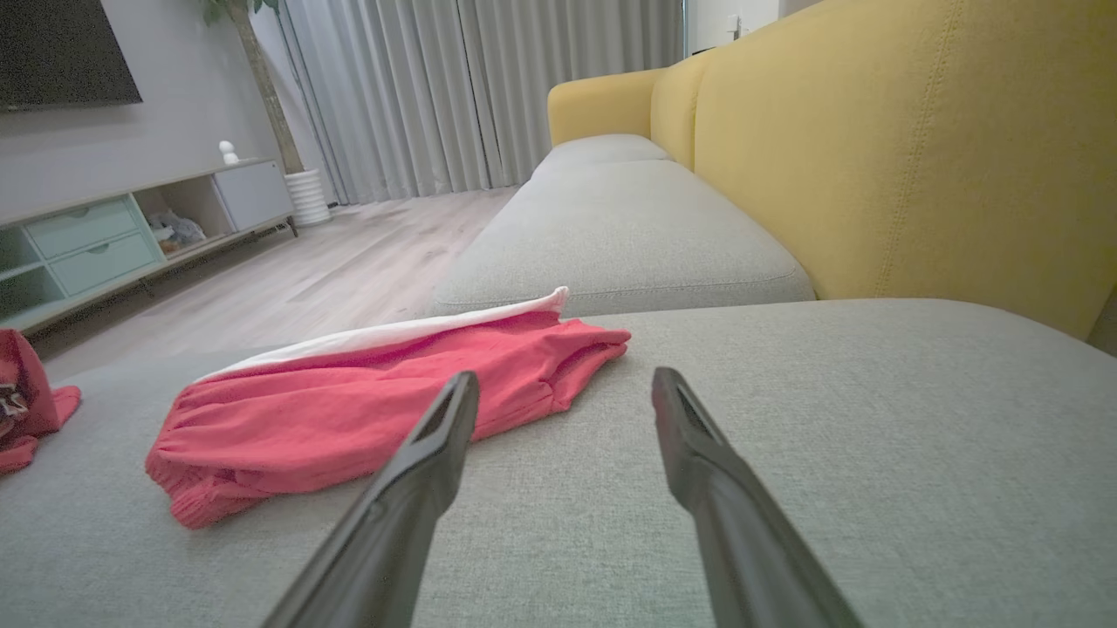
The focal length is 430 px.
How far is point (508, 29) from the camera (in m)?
3.04
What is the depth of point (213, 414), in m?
0.25
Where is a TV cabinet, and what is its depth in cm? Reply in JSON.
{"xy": [131, 228], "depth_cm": 179.6}
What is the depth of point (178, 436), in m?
0.24
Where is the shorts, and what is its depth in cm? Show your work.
Position in the image: (376, 410)
Opposite edges: (145, 467), (594, 326)
Apparent size = sqrt((594 - 145)^2 + (467 - 326)^2) = 471 px
Physical size: about 28.6 cm
Distance from the camera = focal length * physical size / apparent size = 430 * 28.6 / 471 = 26.1 cm
